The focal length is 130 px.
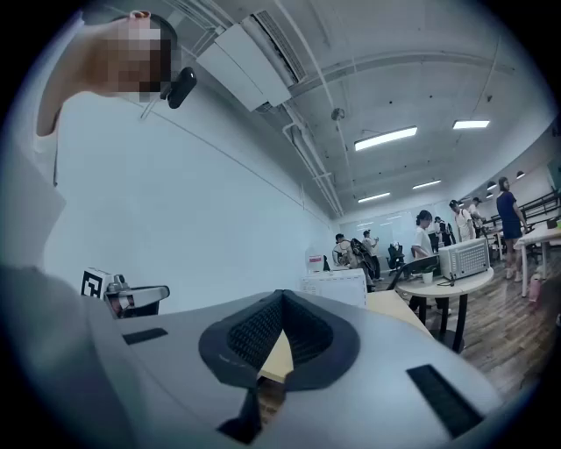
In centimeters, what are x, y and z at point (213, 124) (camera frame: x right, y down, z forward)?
(-67.4, -98.9, 102.3)

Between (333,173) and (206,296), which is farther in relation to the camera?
(333,173)

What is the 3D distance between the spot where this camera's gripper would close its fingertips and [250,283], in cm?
111.4

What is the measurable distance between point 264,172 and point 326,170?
1.789 meters

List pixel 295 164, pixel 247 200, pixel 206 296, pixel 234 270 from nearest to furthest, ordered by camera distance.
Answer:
pixel 206 296, pixel 234 270, pixel 247 200, pixel 295 164

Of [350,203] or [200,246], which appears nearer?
[200,246]

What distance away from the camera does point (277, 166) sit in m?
2.071

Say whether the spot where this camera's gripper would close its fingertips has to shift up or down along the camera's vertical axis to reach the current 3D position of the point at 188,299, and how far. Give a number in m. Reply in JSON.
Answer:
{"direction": "down", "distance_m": 0.378}

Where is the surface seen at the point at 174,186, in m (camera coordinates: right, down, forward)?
(-0.678, -0.250, 0.682)

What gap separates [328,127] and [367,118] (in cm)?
92.3

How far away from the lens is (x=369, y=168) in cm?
396.9

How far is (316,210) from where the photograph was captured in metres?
3.688

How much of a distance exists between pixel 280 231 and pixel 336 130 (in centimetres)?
267.2

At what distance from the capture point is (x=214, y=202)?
0.940 m

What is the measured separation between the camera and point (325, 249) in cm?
375.1

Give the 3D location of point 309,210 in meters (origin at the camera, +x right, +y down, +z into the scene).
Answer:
(0.658, -0.359, 3.112)

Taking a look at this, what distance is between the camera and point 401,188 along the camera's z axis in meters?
4.464

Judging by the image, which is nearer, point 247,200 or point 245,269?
point 245,269

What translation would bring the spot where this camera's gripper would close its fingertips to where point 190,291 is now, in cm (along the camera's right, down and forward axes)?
(-53.9, 33.9, 54.2)

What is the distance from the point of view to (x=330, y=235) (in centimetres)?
477.6

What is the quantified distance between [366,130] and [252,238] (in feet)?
11.514

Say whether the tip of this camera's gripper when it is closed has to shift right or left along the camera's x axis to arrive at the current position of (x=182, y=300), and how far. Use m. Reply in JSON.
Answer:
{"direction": "left", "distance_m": 0.560}

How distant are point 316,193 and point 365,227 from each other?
2930mm

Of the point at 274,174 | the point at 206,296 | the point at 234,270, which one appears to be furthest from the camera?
the point at 274,174

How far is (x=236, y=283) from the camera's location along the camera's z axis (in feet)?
3.151

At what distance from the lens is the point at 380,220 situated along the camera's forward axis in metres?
4.901

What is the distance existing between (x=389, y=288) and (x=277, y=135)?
281.2 cm
